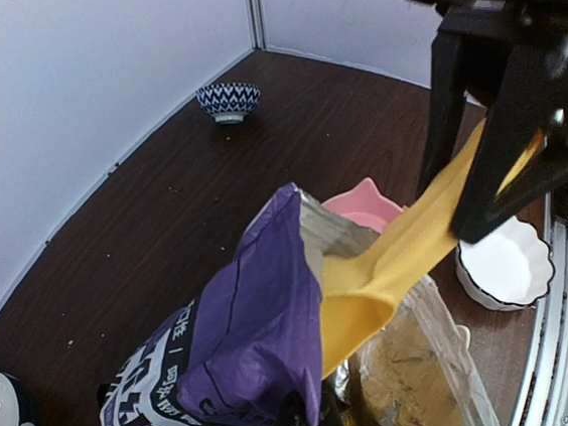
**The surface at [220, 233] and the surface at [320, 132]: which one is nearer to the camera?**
The surface at [220, 233]

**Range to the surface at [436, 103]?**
5.2in

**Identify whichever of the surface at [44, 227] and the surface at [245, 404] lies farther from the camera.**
The surface at [44, 227]

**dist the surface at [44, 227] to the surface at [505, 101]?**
25.3in

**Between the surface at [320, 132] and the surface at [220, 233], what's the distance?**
9.8in

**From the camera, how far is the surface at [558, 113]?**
3.3in

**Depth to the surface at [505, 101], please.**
3.7in

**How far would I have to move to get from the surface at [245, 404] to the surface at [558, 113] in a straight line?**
5.6in

